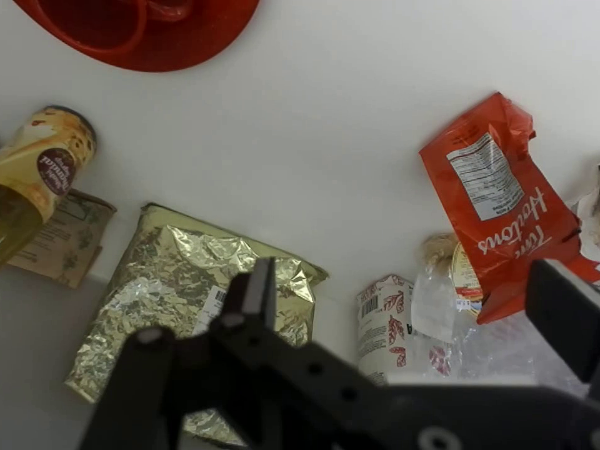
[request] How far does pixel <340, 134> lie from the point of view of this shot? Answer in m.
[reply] roughly 0.503 metres
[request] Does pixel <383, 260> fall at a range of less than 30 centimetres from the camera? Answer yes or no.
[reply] no
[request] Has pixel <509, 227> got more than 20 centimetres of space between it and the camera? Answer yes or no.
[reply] yes
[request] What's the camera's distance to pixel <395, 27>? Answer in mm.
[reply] roughly 413 millimetres
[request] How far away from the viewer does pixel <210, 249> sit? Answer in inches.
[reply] roughly 24.6 inches
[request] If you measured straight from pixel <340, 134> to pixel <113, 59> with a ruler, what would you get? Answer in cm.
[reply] roughly 24.5 centimetres
